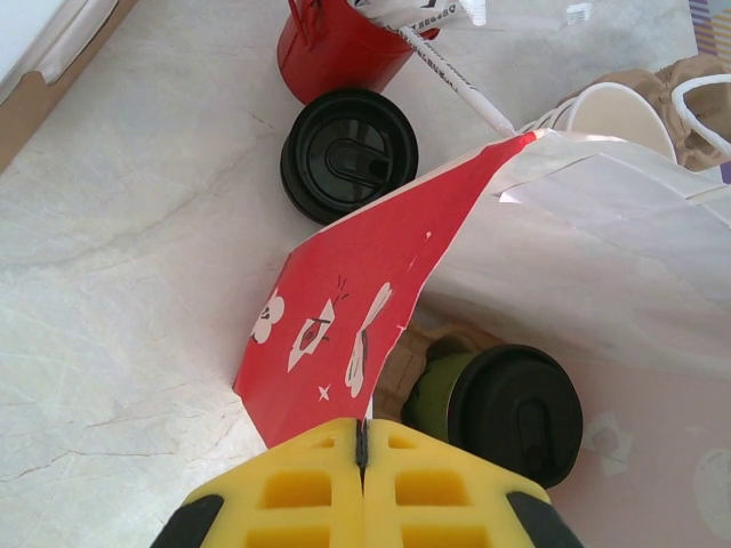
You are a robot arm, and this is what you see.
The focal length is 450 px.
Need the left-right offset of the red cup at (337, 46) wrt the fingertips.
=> left 1.4 centimeters
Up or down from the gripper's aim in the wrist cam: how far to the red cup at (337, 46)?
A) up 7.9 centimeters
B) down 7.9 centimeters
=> A
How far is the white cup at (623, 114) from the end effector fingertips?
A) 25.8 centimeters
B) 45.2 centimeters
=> A
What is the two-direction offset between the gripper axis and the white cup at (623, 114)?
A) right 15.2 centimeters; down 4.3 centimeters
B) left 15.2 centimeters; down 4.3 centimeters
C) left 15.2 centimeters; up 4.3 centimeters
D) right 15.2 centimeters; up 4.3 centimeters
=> D
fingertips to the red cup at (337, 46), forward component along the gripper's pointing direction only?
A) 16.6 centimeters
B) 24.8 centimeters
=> B
